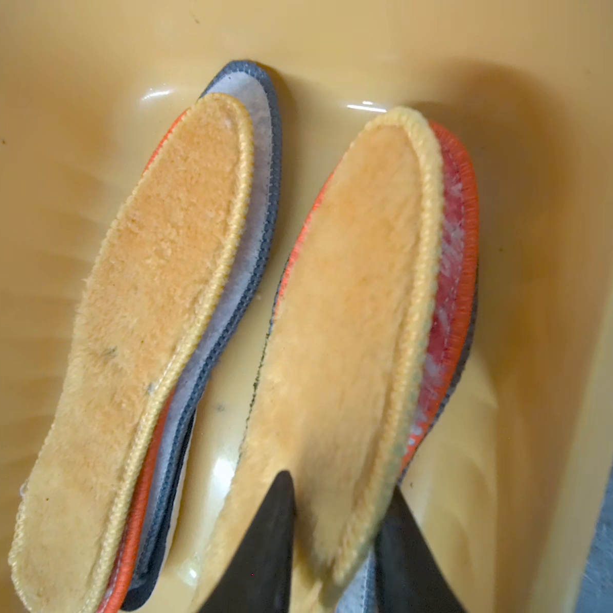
The up/down move of the end effector in its own frame that lines it up with the storage box at x=358, y=60 is 10.5 centimeters up.
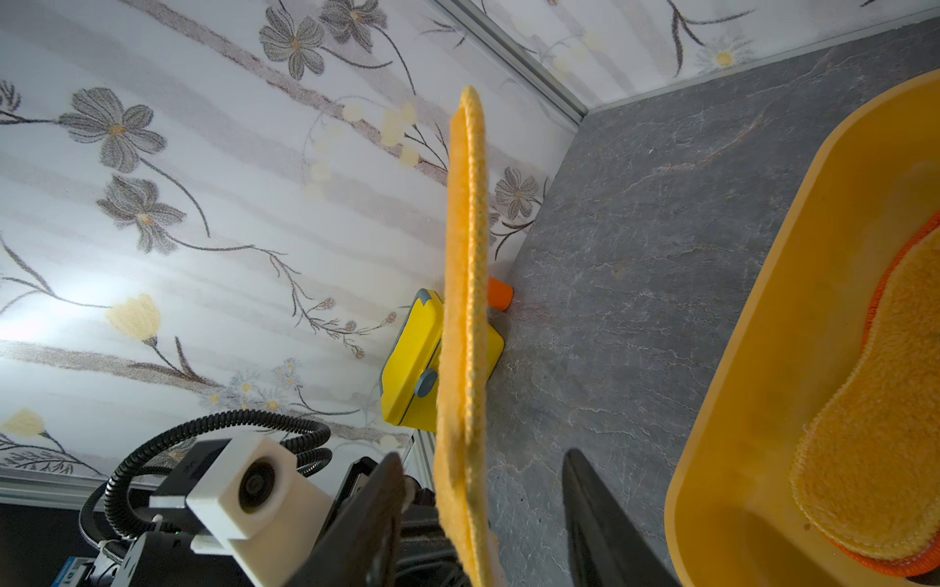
The up/down move of the end effector in its own frame that lines it up with the orange tub at x=742, y=536 is 17.7 centimeters down.
